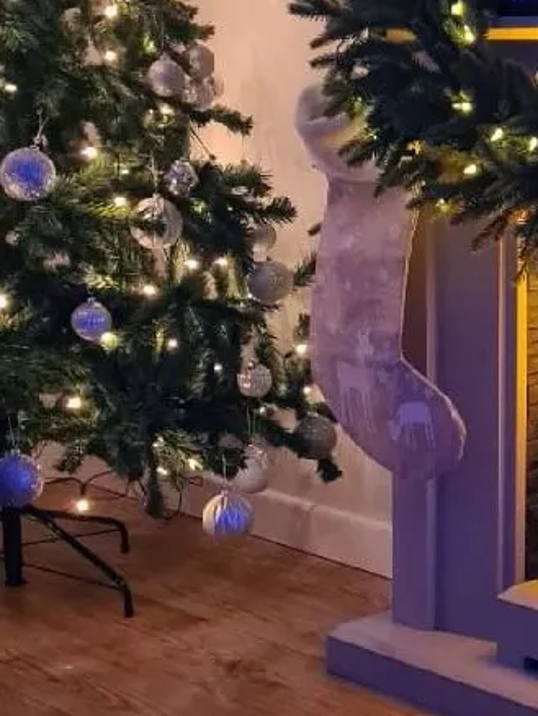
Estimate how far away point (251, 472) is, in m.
2.94
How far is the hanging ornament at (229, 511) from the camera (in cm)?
279.3
